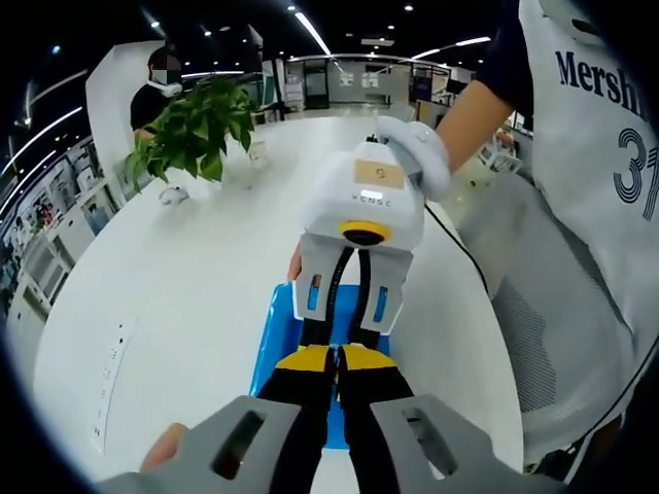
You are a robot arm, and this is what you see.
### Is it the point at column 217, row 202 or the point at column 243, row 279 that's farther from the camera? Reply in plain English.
The point at column 217, row 202.

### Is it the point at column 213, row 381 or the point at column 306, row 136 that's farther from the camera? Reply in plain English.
The point at column 306, row 136.

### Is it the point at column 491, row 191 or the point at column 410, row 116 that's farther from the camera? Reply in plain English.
The point at column 410, row 116.

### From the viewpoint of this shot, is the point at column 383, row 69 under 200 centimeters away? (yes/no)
no

